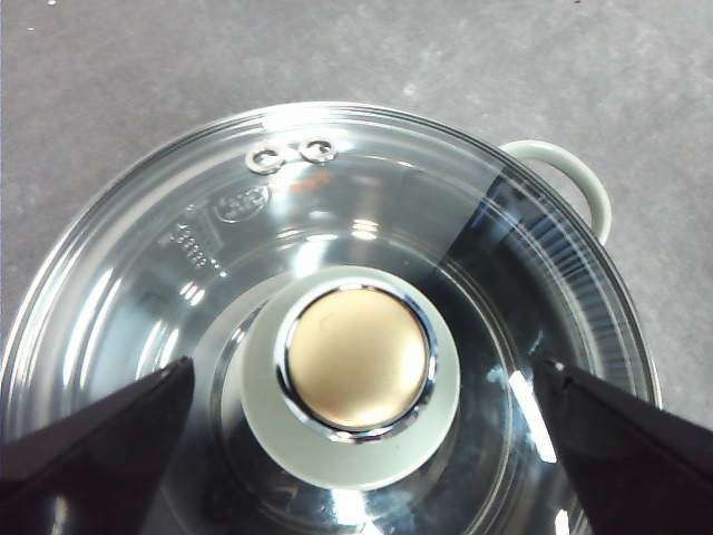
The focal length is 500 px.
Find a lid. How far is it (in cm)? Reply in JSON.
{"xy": [362, 275], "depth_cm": 15.1}
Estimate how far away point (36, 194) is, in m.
0.355
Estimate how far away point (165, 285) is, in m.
0.223
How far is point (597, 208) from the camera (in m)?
0.246
